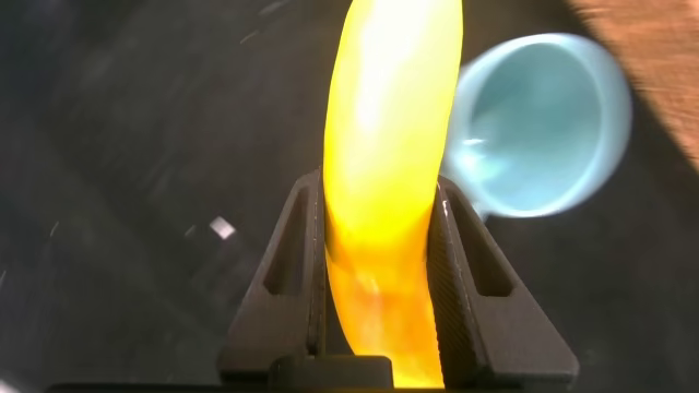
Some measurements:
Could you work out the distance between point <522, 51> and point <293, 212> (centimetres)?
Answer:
roughly 12.1 centimetres
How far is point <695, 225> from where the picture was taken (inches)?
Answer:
It's roughly 10.8 inches from the lens.
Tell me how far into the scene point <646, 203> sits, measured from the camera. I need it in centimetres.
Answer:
Maybe 26.7 centimetres.
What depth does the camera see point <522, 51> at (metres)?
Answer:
0.148 metres.
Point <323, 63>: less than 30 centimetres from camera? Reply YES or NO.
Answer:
YES
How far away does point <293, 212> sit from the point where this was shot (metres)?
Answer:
Around 0.100 metres.
